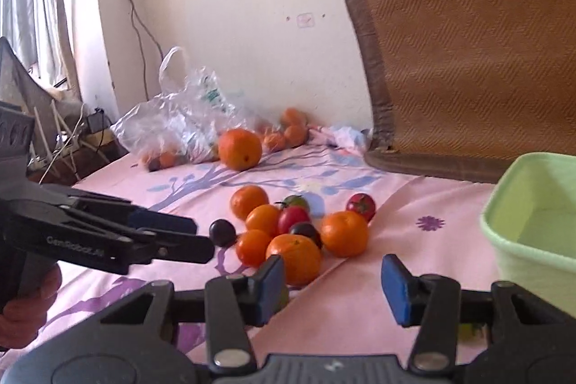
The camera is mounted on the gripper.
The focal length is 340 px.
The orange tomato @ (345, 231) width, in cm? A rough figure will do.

4 centimeters

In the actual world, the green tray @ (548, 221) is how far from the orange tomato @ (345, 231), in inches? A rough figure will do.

7 inches

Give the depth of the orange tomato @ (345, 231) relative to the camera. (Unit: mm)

255 millimeters

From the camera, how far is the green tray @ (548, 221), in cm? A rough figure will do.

26 centimeters

